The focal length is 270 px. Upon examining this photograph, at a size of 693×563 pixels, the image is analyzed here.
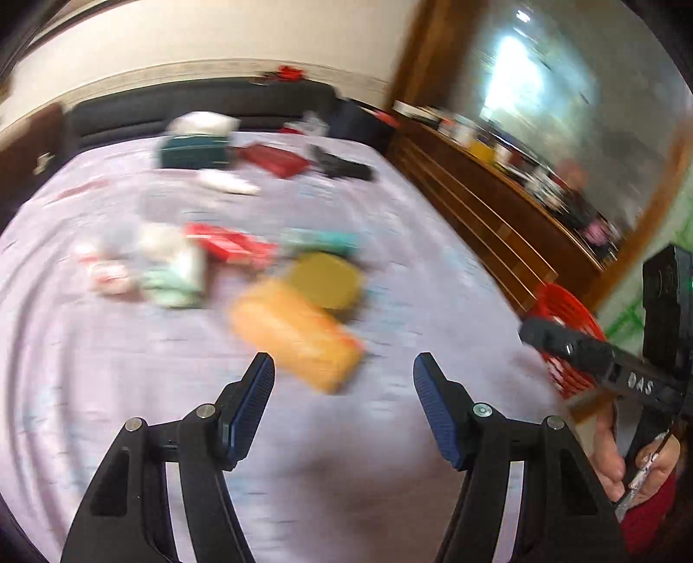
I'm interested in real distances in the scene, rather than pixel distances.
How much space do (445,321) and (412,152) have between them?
3.568ft

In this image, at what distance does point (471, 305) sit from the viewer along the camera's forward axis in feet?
1.047

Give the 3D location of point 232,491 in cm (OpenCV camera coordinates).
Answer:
(-7.5, 13.7, 12.7)

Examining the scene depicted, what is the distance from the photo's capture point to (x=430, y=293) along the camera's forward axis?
0.315 metres

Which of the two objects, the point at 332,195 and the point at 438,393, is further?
the point at 332,195

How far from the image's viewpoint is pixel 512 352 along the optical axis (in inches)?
10.85

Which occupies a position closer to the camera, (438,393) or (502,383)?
(438,393)

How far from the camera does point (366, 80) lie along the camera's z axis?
4.573 ft

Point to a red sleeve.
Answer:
(645, 520)

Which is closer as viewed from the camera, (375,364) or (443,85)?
(375,364)

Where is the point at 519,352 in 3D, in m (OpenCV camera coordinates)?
(0.221, 0.082, 0.277)

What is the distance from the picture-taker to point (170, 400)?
15.6 centimetres

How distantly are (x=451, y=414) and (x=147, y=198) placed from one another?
45.2 centimetres

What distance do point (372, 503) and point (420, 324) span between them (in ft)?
0.610

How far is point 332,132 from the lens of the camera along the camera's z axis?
4.144 ft

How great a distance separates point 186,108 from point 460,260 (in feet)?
5.010

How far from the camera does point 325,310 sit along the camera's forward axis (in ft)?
0.742

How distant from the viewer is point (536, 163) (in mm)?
690
